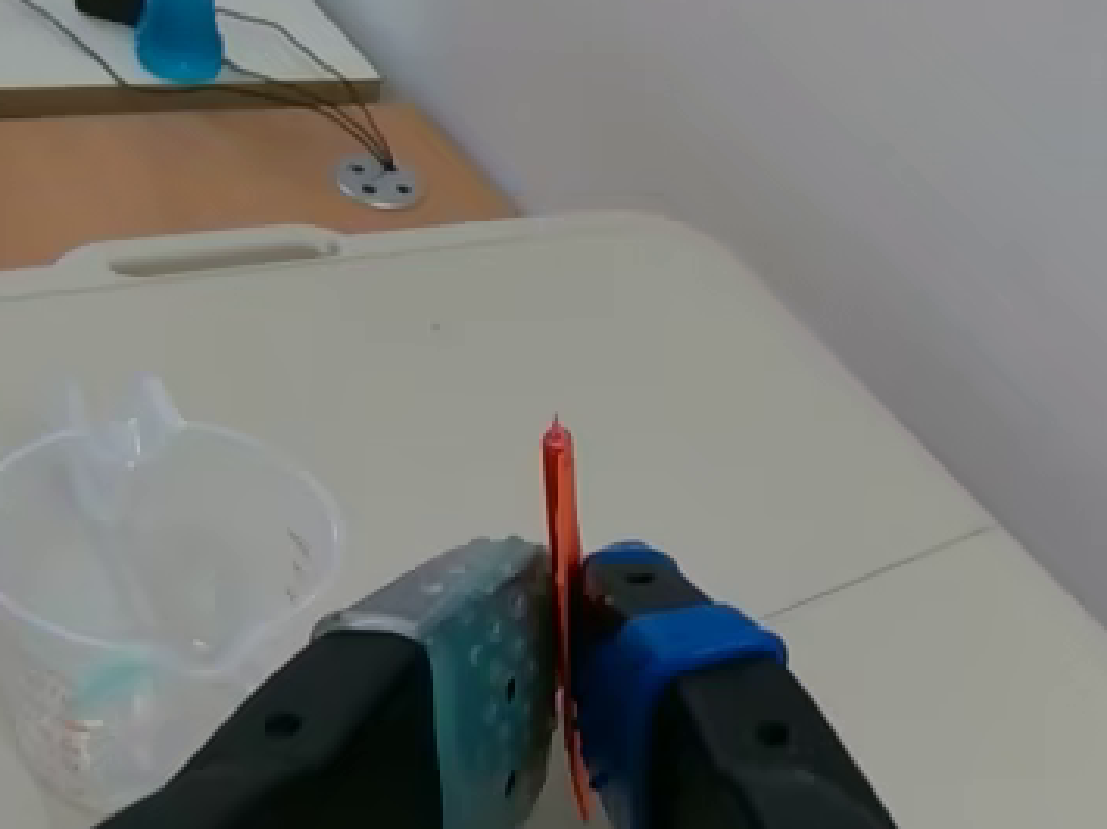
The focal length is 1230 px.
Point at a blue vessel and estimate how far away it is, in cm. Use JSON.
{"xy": [176, 26], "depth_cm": 99.1}
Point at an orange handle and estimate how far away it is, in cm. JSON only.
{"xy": [565, 603], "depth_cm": 12.8}
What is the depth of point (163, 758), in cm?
34.2
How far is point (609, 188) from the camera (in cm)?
96.1
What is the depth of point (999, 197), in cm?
70.9
